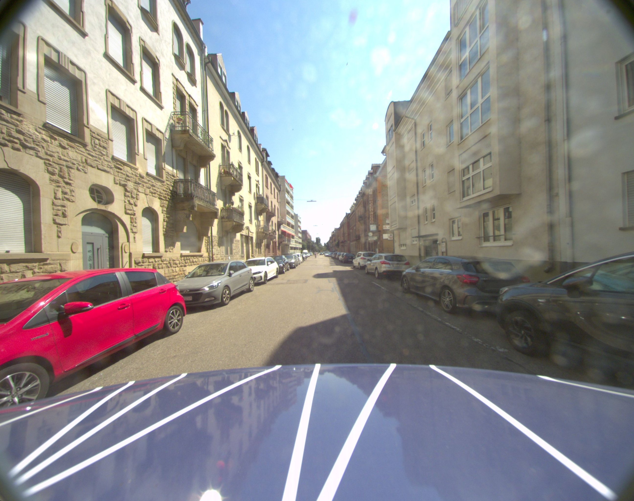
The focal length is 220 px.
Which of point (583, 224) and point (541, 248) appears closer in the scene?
point (583, 224)

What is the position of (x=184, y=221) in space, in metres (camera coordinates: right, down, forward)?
(-6.88, -1.64, 11.44)

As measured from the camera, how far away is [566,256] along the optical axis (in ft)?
22.2

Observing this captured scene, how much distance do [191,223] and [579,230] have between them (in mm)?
15446

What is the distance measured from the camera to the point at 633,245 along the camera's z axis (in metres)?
5.34

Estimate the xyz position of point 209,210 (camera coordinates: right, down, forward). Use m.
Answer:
(-6.46, -2.54, 13.23)

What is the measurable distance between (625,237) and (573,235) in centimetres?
109

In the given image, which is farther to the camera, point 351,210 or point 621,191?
point 351,210

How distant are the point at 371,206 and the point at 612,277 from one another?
97.8ft

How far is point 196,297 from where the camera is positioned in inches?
256

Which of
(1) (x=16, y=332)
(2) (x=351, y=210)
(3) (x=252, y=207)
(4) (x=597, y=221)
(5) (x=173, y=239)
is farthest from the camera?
(2) (x=351, y=210)

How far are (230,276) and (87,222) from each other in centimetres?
494

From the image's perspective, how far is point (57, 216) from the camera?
6289 millimetres

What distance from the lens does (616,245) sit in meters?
5.64

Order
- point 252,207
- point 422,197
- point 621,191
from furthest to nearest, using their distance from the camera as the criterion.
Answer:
point 252,207, point 422,197, point 621,191

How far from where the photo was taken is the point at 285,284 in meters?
12.3

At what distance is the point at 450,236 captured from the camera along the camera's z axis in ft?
43.1

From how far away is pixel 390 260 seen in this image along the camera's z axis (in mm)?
12081

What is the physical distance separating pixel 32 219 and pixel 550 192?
49.1 feet

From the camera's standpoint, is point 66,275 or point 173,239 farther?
point 173,239

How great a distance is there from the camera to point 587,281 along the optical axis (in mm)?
2565

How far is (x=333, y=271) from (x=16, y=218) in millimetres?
16542

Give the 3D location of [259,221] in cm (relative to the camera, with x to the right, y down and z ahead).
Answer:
(-772, -409, 2915)
